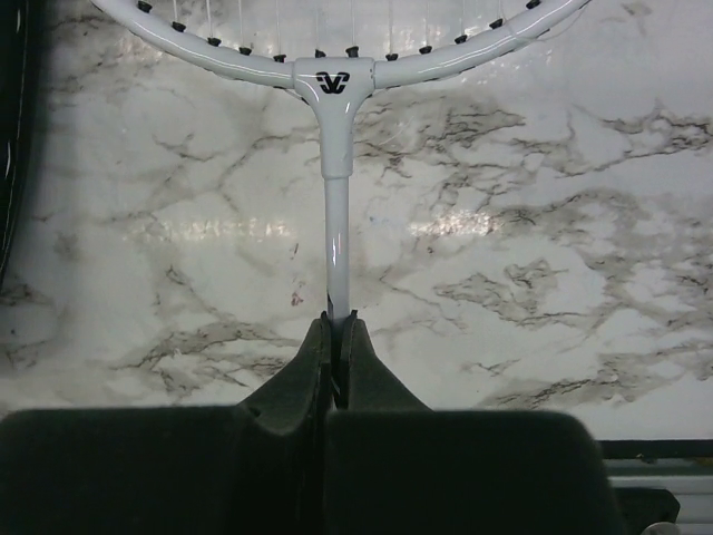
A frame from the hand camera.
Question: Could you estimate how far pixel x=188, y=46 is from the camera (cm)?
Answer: 11 cm

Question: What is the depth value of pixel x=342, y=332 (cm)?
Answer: 13 cm

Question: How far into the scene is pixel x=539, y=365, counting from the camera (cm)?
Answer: 27 cm

